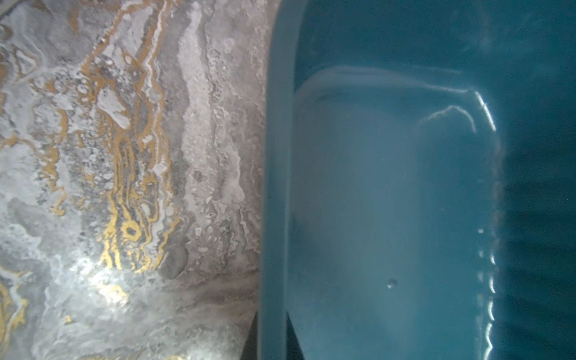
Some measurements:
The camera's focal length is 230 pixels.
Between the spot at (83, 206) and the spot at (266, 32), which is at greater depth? spot at (266, 32)
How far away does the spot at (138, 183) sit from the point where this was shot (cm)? 9.2
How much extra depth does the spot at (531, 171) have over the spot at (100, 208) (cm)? 4.6
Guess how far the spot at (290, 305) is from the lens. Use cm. 11.1
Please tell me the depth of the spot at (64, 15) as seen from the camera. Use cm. 8.5
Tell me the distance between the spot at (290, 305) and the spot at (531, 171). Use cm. 14.6
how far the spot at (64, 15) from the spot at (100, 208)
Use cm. 7.2
